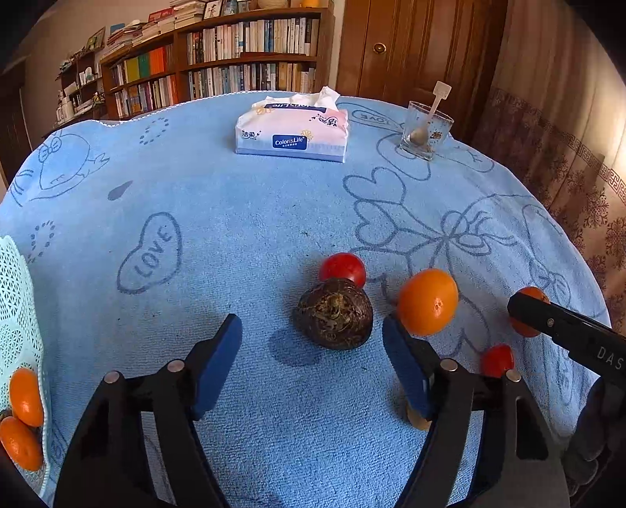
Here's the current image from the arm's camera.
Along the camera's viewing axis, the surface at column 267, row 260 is 16.4 cm out.
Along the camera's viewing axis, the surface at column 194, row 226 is 17.8 cm out.
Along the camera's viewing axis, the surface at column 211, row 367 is 7.4 cm out.
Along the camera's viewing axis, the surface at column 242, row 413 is 10.0 cm out.
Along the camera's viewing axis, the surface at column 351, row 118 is 35.9 cm out.
